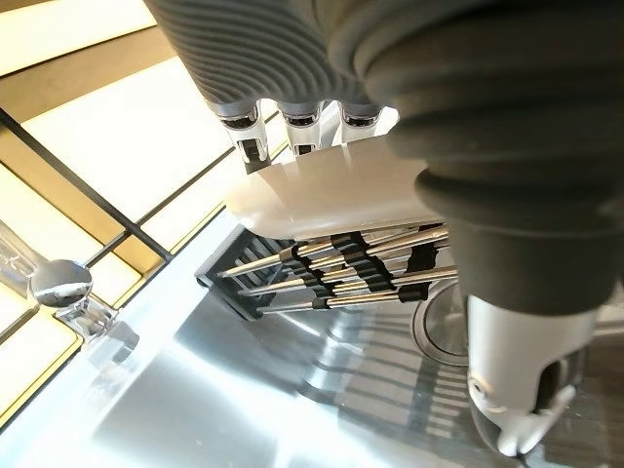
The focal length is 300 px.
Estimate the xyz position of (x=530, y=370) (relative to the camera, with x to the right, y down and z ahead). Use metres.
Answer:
(0.046, 0.026, 0.067)

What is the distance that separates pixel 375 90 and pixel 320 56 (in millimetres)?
23

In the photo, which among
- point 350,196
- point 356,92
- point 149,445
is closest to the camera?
point 356,92

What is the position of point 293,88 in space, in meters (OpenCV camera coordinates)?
(-0.007, -0.048, 0.090)

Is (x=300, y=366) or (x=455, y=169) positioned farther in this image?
(x=300, y=366)

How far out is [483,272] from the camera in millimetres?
63

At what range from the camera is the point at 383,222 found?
13.4 centimetres

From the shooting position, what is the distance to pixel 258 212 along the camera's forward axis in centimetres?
14.6

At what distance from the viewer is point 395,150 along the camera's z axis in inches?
2.63

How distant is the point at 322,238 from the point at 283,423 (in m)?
0.32

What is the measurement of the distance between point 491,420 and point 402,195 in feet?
0.26

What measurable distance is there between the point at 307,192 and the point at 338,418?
0.34m

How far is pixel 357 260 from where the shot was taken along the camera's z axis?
0.568 ft

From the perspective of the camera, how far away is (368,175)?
12.4cm

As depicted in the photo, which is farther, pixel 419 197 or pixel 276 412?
pixel 276 412

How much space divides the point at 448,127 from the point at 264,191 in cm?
10.2

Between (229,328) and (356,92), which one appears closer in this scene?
(356,92)

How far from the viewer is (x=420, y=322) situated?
1.372ft

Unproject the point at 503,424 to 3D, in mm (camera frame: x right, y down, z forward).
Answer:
(47, 44, 78)

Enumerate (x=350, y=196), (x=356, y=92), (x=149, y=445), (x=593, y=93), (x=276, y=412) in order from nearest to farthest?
(x=593, y=93) < (x=356, y=92) < (x=350, y=196) < (x=149, y=445) < (x=276, y=412)

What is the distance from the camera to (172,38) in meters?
0.08

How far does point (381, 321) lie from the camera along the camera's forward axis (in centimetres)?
45.7

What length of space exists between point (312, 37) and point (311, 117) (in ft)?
0.22
